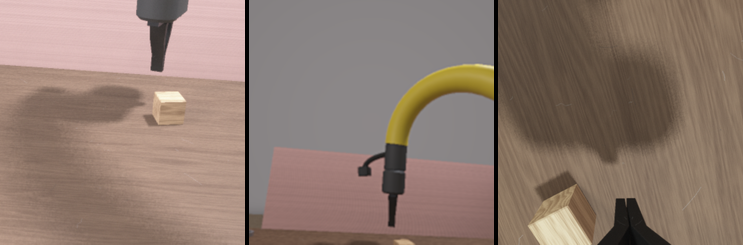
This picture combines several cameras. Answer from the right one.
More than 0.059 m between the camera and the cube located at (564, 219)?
Yes.
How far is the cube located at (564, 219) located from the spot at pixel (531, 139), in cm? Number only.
7.0
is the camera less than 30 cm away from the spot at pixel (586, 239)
Yes.
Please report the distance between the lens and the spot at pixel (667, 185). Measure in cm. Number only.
17.2
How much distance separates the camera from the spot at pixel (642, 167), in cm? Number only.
16.9
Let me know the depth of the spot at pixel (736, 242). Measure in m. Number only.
0.183
